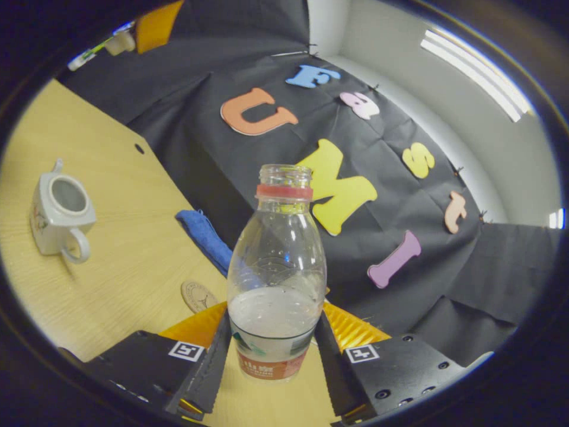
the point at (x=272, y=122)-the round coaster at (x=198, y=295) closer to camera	round coaster at (x=198, y=295)
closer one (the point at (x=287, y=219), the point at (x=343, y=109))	point at (x=287, y=219)
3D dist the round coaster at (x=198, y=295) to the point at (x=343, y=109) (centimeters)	111.4
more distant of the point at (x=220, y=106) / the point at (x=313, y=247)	point at (x=220, y=106)
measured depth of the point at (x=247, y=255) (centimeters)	10.0
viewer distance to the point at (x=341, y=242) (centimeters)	70.6
